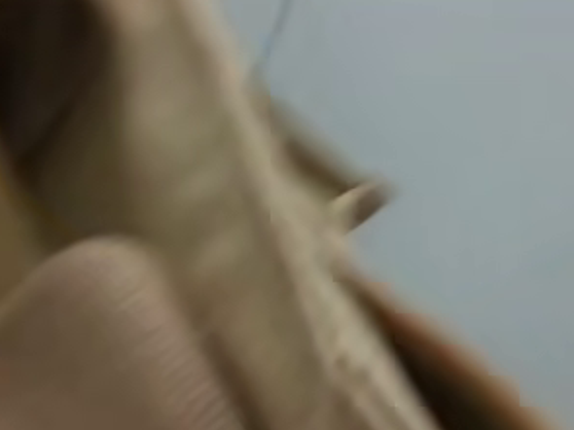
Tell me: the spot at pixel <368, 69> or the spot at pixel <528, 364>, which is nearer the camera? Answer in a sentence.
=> Out of the spot at pixel <368, 69> and the spot at pixel <528, 364>, closest to the camera is the spot at pixel <528, 364>.
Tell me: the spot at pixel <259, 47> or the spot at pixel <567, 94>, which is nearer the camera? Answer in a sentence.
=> Out of the spot at pixel <259, 47> and the spot at pixel <567, 94>, closest to the camera is the spot at pixel <567, 94>.
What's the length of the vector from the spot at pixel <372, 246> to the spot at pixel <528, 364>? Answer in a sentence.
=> The spot at pixel <528, 364> lies at a distance from the spot at pixel <372, 246> of about 11.8 centimeters.
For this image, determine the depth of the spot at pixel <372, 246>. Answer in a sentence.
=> The distance between the lens and the spot at pixel <372, 246> is 63.7 centimeters.
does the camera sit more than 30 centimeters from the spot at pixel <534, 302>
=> Yes.
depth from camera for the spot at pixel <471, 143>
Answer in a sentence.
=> Measured from the camera, the spot at pixel <471, 143> is 63.2 centimeters away.
